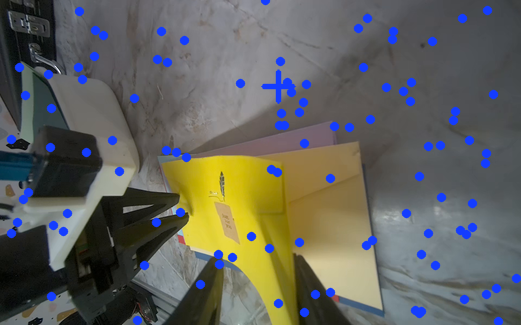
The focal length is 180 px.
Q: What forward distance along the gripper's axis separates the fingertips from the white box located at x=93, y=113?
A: It's 0.160 metres.
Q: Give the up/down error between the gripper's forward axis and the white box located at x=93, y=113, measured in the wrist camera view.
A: 0.038 metres up.
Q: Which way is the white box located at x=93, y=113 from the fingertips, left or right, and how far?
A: Roughly 0.202 metres to the left for the white box located at x=93, y=113.
